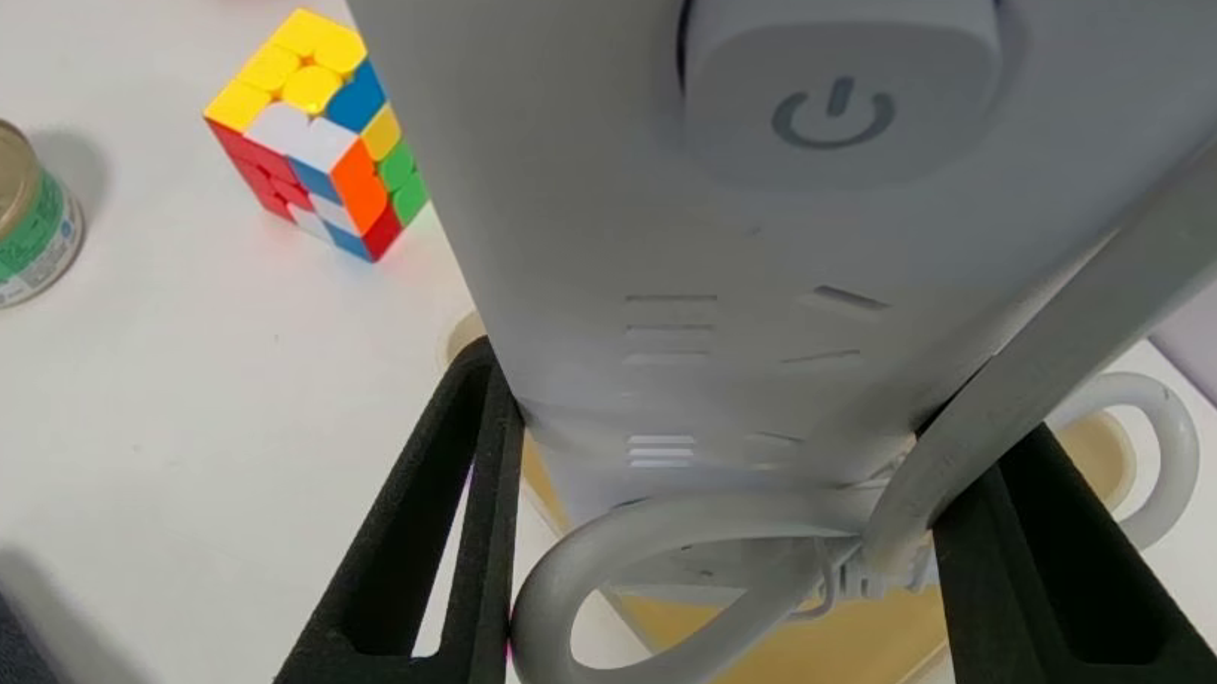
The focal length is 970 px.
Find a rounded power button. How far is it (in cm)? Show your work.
Location: (836, 61)
Endpoints: (682, 67), (1002, 67)
Size in pixels = 1002 - 682 = 320 px
Physical size ≈ 1.9 cm
Depth = focal length · physical size / size in pixels = 970 · 1.9 / 320 = 5.8 cm
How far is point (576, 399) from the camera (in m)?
0.111
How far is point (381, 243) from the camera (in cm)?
35.7
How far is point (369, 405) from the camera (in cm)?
33.7
